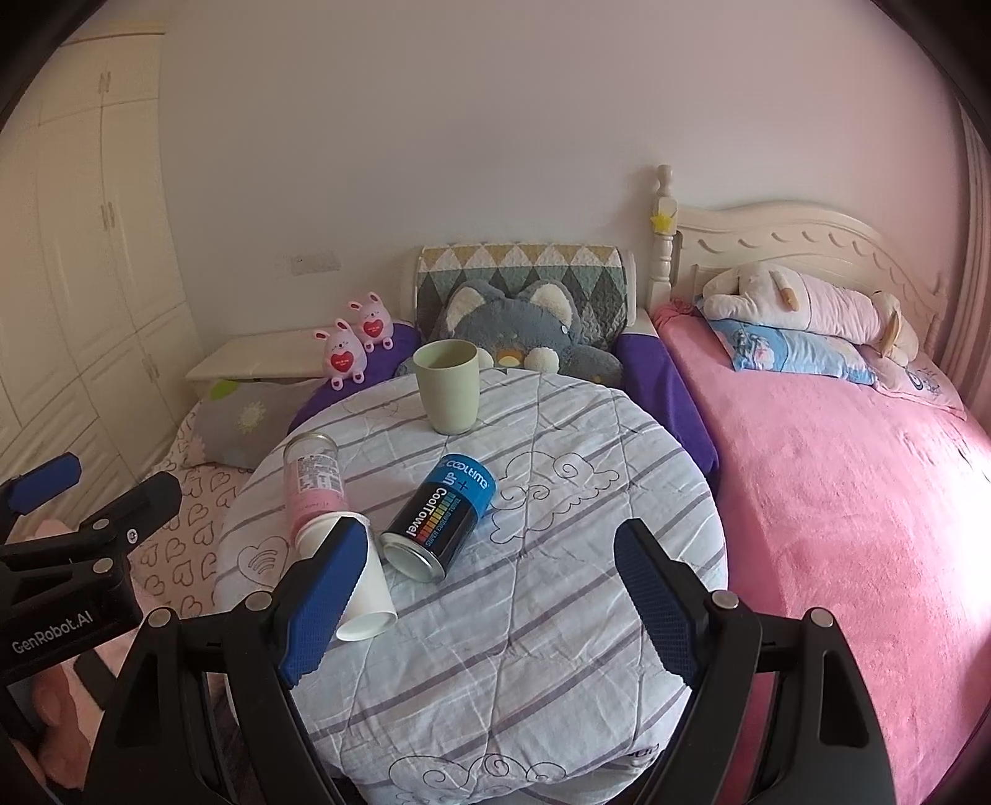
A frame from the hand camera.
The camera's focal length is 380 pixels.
Q: Suppose one were moved onto the camera's line of sight to the other, both keeping their distances. Which of the black-and-blue CoolTowel canister or the cup would be blocked?
A: the cup
Q: Starting at the camera, which would the arm touch after the longer straight move, the cup or the black-and-blue CoolTowel canister?
A: the cup
Q: Is the pink bottle at x=311, y=470's pixel x-coordinate greater than half the image width?
A: no
